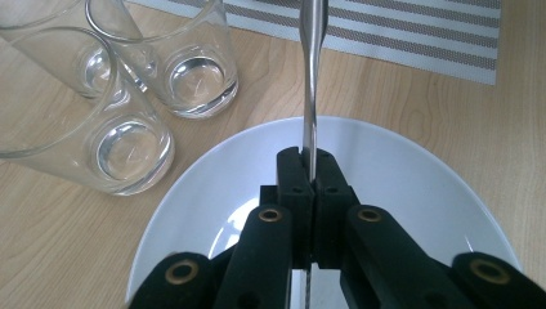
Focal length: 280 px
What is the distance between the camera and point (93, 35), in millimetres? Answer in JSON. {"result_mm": 139}
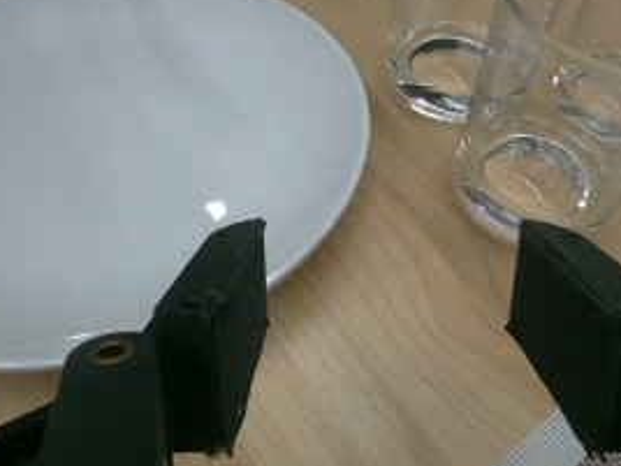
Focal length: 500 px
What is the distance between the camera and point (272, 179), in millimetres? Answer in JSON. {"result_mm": 195}
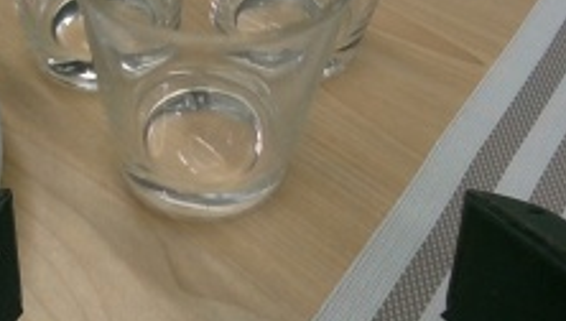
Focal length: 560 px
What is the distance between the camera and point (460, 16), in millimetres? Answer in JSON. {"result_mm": 272}
